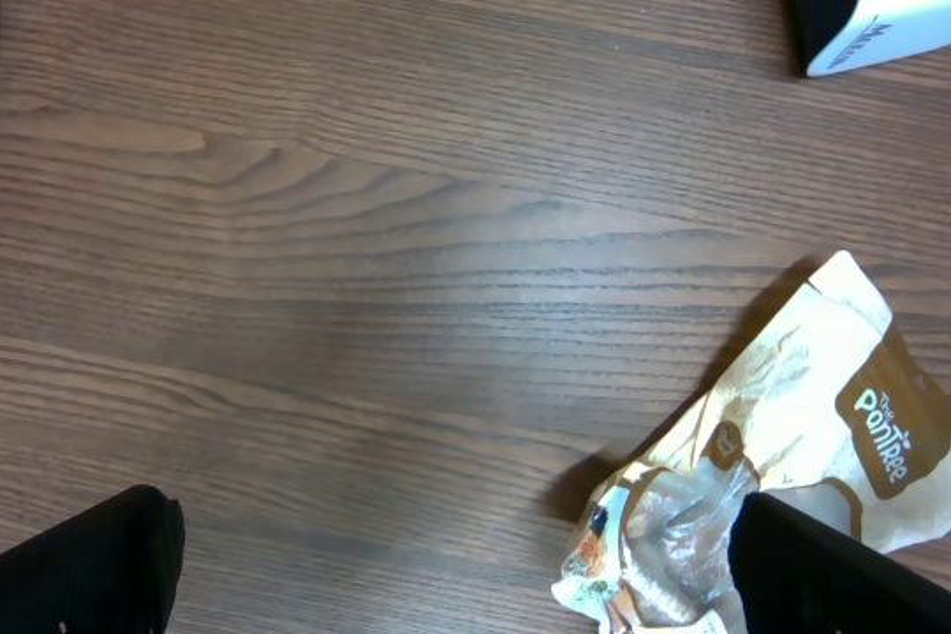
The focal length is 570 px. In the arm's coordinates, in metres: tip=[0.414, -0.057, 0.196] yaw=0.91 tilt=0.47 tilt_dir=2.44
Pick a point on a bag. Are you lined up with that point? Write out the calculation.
Bag: at (796, 439)
Where the gripper would land: (433, 389)
Gap right in the image ≈ 0.185 m
Gap up in the image ≈ -0.022 m
Image right, in the arm's axes = (cos(yaw), sin(yaw)) = (cos(0.91), sin(0.91)) = (0.614, 0.790)
Image up, in the arm's axes = (-sin(yaw), cos(yaw)) = (-0.790, 0.614)
Move = gap right × image right + gap up × image up = 0.185 × (0.614, 0.790) + (-0.022) × (-0.790, 0.614) = (0.131, 0.133) m
Goal = tip + move = (0.414, -0.057) + (0.131, 0.133) = (0.545, 0.076) m
Length of the move = √(0.131² + 0.133²) = 0.187 m
Lined up (within 0.02 m)? 0.187 ≥ 0.02, so no
